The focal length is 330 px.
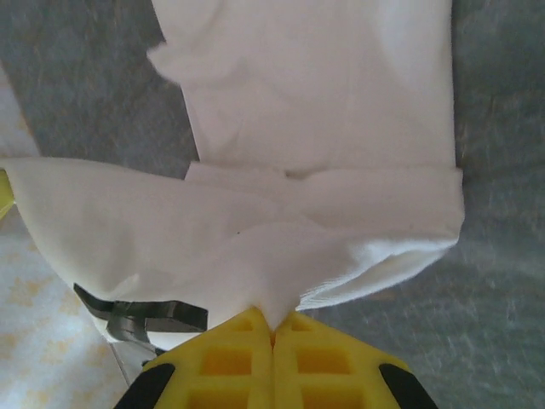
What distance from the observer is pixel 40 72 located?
0.450m

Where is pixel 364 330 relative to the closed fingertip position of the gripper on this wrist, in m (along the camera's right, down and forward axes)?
(0.082, 0.084, 0.214)

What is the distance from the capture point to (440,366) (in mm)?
276

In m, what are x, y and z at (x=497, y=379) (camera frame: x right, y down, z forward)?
(0.169, 0.136, 0.252)

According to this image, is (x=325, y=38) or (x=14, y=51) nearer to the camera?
(x=325, y=38)

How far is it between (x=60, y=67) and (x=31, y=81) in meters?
0.097

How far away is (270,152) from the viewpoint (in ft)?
0.897

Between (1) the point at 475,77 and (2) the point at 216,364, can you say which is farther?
(1) the point at 475,77

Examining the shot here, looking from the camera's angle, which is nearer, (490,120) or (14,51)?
(490,120)

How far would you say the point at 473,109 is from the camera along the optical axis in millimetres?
193

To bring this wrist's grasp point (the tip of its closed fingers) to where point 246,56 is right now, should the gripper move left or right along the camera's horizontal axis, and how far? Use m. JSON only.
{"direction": "left", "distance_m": 0.023}

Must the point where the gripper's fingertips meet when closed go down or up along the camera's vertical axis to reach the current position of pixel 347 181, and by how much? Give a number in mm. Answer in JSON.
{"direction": "up", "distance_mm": 49}

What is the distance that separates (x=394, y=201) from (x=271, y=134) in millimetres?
109

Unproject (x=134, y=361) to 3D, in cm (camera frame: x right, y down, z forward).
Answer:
(-29.8, 33.6, 69.4)

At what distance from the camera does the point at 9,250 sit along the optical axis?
1.911ft

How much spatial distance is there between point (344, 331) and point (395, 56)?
0.247m

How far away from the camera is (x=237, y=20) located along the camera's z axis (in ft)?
0.814

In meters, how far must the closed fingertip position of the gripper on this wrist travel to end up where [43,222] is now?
0.154

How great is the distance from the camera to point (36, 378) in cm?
63.2

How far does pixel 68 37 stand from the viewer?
1.254 feet

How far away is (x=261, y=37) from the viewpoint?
0.794ft

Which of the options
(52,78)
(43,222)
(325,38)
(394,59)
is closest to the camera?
(43,222)

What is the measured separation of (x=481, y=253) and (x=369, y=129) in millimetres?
113

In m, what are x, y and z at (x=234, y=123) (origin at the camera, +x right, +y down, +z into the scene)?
(-0.035, -0.066, 0.284)

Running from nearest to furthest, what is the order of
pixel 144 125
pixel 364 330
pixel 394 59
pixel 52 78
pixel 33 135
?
pixel 394 59, pixel 364 330, pixel 144 125, pixel 52 78, pixel 33 135

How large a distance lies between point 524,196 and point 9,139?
725 millimetres

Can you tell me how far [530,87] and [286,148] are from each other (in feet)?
0.511
